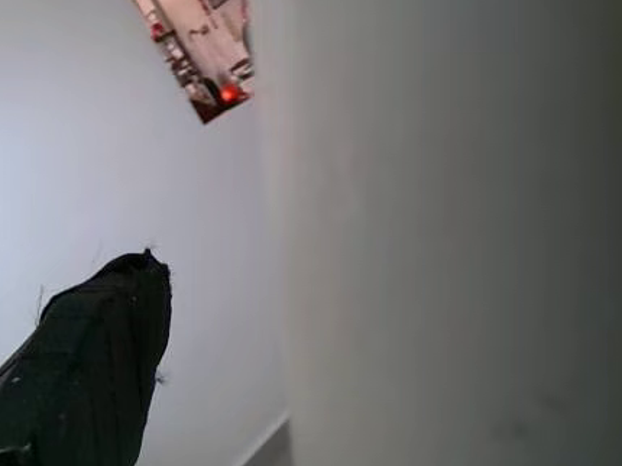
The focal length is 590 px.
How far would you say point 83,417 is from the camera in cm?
7.0

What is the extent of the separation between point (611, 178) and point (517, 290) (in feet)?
0.033

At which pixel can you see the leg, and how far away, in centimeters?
(505, 214), 4.2 centimeters

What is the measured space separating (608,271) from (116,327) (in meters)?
0.062

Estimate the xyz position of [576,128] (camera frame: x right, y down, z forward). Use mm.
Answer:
(18, -7, 39)

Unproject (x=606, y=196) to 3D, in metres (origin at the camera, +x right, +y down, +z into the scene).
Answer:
(0.020, -0.003, 0.040)

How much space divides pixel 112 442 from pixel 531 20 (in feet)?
0.229

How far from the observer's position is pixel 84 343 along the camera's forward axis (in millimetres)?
73

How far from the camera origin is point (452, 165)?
41 millimetres

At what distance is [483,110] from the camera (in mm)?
40

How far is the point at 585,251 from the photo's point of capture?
41 mm

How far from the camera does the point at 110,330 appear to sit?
3.08 inches

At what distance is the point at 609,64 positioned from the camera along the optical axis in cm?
3.8

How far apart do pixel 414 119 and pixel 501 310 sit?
16mm

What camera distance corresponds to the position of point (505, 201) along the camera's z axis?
0.041 metres
